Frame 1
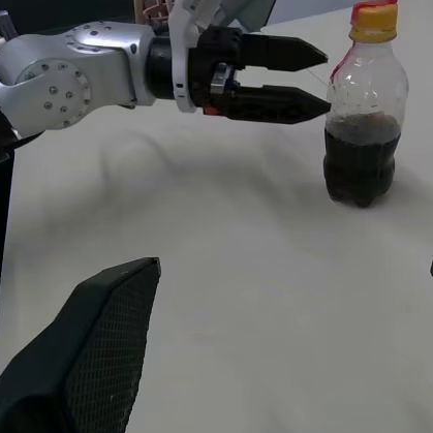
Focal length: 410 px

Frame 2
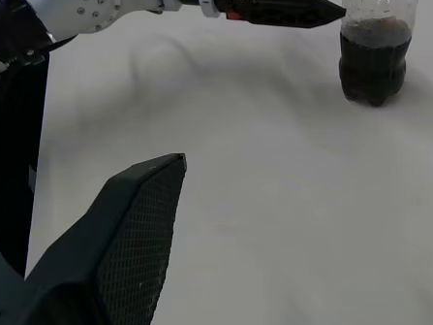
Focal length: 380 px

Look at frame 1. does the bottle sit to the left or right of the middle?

right

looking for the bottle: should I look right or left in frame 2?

right

